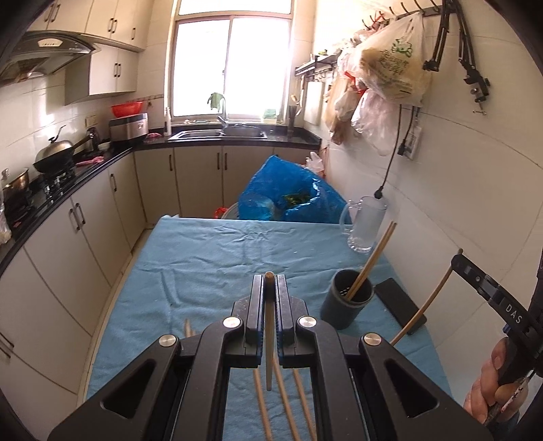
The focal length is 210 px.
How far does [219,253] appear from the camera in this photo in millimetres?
519

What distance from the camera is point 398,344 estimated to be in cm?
32.4

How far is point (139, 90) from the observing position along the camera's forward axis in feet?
4.63

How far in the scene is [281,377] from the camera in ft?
0.92

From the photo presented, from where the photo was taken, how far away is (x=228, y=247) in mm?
541

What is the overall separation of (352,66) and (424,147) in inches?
13.57

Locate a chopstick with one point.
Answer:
(269, 339)

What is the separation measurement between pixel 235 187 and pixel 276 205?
0.74 metres

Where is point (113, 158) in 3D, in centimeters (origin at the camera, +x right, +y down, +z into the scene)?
(-102.5, -44.7, 103.0)

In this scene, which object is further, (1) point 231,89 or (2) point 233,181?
(1) point 231,89

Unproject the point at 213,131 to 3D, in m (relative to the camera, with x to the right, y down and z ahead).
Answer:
(-0.484, -0.828, 1.625)

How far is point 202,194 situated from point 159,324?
4.442 feet

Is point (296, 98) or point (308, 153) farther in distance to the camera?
point (296, 98)

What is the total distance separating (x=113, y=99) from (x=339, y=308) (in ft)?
7.71

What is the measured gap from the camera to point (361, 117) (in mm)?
621

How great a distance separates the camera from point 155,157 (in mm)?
1350

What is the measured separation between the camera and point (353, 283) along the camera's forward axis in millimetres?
363

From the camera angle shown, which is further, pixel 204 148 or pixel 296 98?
pixel 296 98
